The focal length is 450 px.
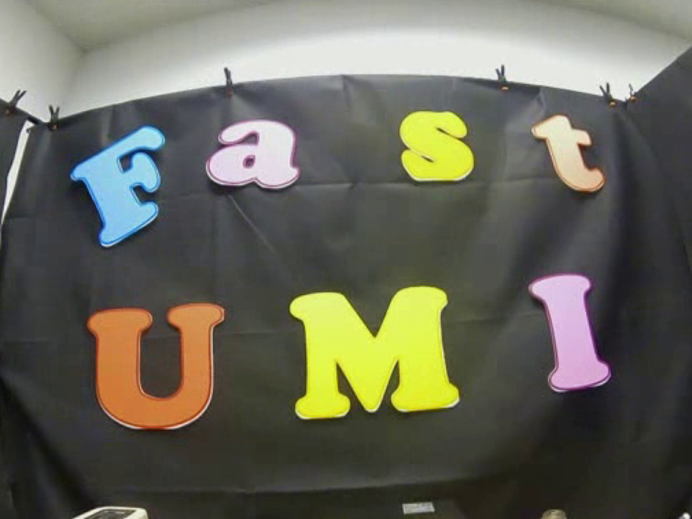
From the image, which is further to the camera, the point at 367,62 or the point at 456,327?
the point at 367,62

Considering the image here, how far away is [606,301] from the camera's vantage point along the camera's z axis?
85.3cm

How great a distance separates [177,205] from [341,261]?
41.3cm

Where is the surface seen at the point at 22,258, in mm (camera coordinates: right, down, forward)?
(-754, -48, 839)

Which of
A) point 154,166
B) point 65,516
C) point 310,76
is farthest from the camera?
point 310,76

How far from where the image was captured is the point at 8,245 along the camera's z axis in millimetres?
840

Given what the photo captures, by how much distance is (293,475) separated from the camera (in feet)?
2.430

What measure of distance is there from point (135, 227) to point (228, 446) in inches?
23.87

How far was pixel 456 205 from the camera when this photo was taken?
0.999 metres

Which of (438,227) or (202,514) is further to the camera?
(438,227)

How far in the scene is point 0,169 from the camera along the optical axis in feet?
2.791

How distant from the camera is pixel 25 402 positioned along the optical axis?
716mm

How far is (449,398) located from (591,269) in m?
0.466

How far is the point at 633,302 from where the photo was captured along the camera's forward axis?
33.53 inches

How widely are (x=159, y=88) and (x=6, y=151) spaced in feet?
1.671

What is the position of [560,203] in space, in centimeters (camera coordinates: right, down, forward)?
(51.1, -17.5, 96.5)

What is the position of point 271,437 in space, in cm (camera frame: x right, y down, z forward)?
(-14.5, 38.8, 77.6)

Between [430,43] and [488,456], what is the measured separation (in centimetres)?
135.8

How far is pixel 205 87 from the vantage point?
118.3cm

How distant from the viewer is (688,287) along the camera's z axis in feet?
2.709

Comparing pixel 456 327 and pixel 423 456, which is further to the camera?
pixel 456 327

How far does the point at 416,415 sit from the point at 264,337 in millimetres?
358

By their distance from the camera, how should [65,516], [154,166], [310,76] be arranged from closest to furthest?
[65,516] < [154,166] < [310,76]
